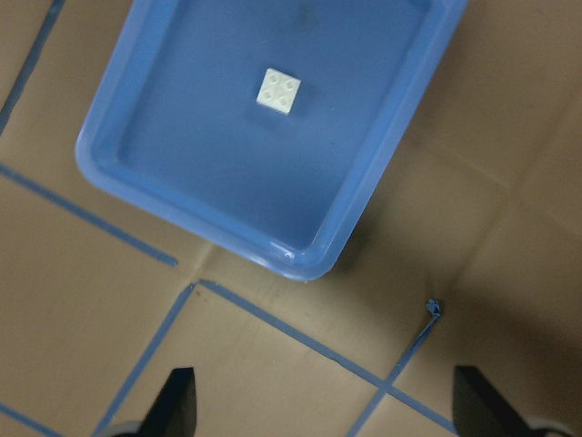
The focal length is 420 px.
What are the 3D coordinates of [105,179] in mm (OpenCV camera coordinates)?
(-174, -37, 391)

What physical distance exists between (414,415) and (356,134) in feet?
1.028

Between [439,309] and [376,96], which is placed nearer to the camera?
[376,96]

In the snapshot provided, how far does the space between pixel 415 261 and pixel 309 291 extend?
11.5cm

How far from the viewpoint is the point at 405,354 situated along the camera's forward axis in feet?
1.498

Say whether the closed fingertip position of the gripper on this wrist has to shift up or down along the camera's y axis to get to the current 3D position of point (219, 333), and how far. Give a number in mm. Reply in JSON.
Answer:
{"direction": "down", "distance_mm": 63}

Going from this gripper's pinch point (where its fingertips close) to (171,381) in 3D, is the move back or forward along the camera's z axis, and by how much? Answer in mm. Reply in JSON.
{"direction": "back", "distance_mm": 27}

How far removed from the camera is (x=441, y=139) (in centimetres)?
42.3

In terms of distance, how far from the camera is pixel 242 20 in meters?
0.401

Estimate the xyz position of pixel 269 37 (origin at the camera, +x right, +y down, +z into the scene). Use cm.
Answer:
(-2.3, -17.5, 40.4)

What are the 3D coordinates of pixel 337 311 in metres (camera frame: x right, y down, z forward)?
(0.047, 0.097, 0.449)

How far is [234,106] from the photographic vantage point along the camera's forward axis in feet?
1.355

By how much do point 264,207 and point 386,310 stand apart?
0.170m

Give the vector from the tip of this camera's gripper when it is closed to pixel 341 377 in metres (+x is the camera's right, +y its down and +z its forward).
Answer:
(0.040, 0.114, 0.300)

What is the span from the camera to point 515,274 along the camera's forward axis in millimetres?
446

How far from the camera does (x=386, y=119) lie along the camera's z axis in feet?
1.349

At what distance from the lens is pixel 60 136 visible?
1.362 ft

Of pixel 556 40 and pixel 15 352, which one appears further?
pixel 15 352

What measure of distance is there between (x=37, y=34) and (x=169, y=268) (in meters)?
0.258

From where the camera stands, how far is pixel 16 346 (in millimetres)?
447

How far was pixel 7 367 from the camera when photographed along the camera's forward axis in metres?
0.450

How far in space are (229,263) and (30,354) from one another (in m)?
0.236

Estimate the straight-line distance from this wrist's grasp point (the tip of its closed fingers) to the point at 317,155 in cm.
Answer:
28.9

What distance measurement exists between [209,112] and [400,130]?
18.4cm
